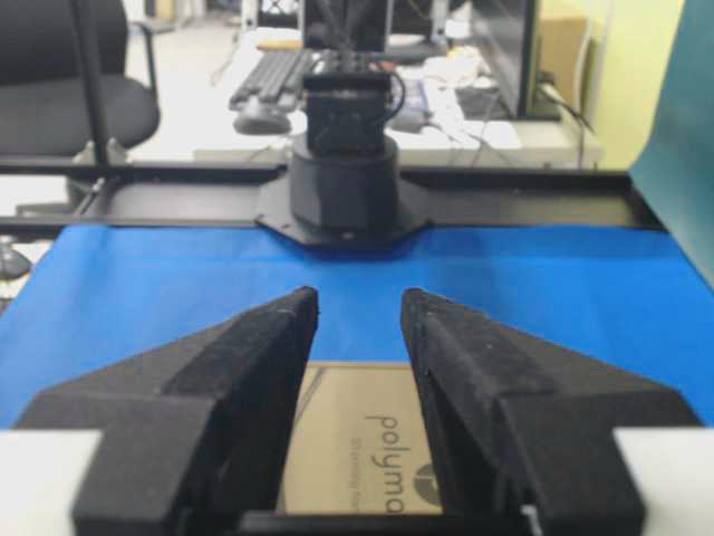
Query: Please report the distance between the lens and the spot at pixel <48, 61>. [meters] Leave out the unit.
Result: 1.340
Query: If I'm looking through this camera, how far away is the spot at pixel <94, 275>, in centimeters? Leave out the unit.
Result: 49.2
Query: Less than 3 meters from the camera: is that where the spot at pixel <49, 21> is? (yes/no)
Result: Yes.
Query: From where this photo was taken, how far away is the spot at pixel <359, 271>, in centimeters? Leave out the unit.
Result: 50.2
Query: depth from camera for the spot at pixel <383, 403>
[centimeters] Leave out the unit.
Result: 38.0
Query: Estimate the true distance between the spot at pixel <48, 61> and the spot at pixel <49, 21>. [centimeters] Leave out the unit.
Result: 7.7
